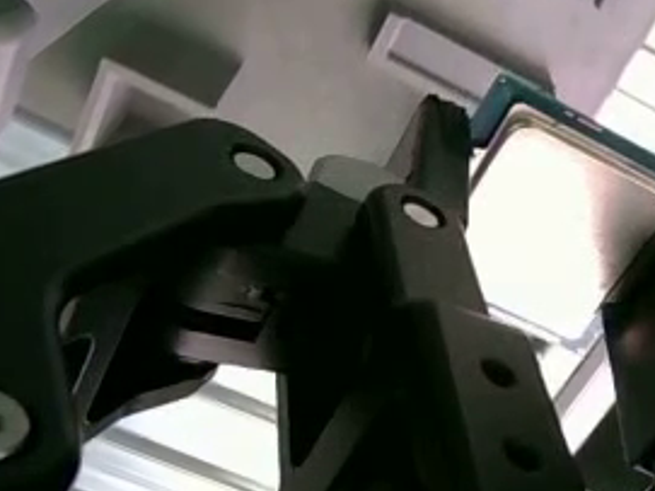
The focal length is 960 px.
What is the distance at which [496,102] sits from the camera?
13.7cm

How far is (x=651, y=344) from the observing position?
0.138 m

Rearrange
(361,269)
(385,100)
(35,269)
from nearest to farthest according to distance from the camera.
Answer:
(35,269)
(361,269)
(385,100)

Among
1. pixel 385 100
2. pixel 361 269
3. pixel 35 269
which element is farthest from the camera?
pixel 385 100

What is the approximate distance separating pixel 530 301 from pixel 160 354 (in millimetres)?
65

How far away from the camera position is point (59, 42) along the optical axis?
31.9 cm

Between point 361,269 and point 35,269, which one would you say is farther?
point 361,269

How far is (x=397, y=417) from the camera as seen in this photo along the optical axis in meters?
0.087

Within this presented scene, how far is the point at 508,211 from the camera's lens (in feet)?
0.474

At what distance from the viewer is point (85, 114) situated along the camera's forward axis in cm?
28.8

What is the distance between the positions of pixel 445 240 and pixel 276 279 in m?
0.020

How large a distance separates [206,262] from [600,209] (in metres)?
0.066

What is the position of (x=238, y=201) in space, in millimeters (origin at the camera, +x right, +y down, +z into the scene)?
(-9, -5, 106)

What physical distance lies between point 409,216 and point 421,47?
192 millimetres

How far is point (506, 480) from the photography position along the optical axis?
7.5 centimetres

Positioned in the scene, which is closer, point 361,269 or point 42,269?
point 42,269

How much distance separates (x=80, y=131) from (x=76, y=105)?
0.147 feet

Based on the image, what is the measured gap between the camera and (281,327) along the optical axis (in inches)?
4.56

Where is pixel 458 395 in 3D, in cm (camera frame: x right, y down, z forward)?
(1.1, 1.3, 8.2)

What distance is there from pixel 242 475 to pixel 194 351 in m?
0.307

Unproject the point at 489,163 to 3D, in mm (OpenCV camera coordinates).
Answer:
(24, -12, 139)

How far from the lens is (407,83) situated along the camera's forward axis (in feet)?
1.012
